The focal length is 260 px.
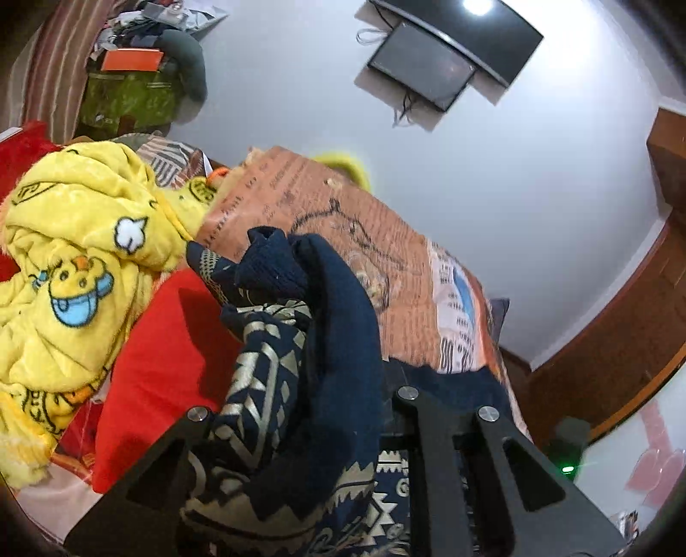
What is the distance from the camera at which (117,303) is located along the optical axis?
181mm

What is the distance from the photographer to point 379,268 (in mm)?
478

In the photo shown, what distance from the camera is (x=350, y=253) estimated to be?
1.408 ft

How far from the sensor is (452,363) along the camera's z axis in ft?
1.237

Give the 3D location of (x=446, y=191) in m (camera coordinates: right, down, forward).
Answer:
(0.504, -0.417, 1.176)

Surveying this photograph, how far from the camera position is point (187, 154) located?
0.592 meters

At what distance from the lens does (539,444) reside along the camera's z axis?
3.923ft

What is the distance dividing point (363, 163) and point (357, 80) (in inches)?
16.00

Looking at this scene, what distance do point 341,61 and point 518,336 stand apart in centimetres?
210.1

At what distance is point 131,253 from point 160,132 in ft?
4.440

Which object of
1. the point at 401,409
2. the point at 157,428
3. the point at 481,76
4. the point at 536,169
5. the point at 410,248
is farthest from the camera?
the point at 536,169

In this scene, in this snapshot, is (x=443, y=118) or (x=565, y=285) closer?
(x=443, y=118)

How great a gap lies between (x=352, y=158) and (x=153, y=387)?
1.196 m

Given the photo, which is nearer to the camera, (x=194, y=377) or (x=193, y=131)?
(x=194, y=377)

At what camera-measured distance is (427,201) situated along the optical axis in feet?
4.006

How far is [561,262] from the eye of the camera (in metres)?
1.273

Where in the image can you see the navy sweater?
(309, 342)

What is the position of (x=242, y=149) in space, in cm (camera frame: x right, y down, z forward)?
(-51.3, -64.6, 115.7)
